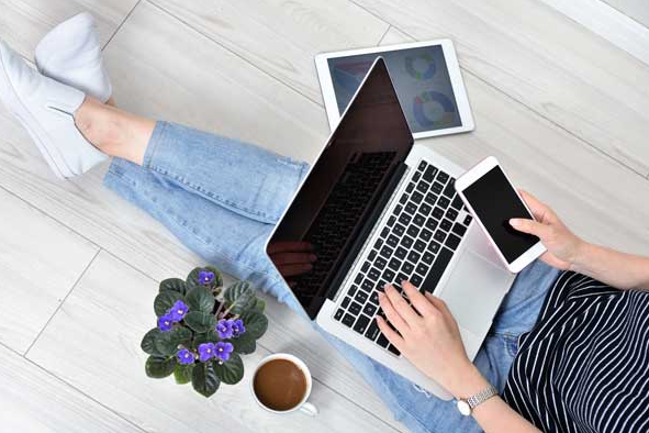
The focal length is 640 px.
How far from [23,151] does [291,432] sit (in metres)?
0.75

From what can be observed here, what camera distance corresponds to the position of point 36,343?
119cm

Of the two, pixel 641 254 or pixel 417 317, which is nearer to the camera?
pixel 417 317

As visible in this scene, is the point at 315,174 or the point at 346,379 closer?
the point at 315,174

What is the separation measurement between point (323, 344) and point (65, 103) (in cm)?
65

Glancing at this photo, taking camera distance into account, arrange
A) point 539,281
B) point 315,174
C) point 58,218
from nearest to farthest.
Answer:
point 315,174, point 539,281, point 58,218

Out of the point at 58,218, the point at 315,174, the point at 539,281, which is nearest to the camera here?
the point at 315,174

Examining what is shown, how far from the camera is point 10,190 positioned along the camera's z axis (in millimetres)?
1233

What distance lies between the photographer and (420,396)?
3.40 ft

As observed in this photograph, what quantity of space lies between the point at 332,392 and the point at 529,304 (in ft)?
1.37

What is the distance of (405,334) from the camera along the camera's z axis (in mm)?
961

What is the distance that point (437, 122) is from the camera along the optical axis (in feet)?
4.38

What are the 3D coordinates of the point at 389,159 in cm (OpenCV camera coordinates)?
(10, -9, 101)

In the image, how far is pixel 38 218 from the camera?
1.23 meters

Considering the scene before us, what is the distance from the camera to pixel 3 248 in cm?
122

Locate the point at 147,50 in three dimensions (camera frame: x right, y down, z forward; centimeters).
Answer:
(-37, -34, 131)

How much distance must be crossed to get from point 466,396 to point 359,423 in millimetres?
338

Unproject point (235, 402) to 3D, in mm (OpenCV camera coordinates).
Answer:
(-168, 351, 1196)

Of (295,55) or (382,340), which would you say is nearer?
(382,340)

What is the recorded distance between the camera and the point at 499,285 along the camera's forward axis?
104cm

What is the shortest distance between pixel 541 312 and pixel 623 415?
22 cm

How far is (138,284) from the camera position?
1.23 meters

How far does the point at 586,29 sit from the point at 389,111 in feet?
2.36
